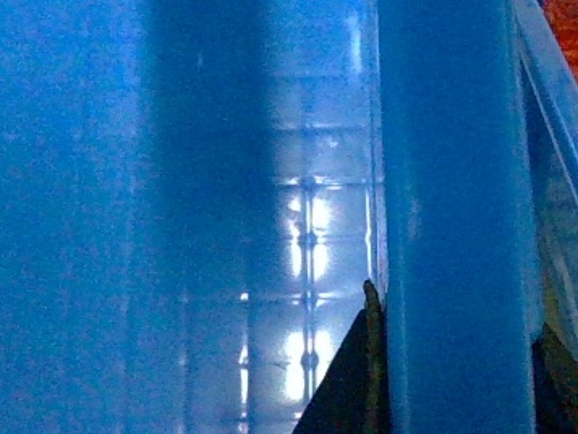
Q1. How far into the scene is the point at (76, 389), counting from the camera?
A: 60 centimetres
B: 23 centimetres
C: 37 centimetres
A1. B

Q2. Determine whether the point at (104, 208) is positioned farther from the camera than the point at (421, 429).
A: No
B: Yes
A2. B

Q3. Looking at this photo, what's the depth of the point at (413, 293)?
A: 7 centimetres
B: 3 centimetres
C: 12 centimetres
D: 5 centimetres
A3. A

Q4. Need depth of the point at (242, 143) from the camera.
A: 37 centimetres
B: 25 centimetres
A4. B

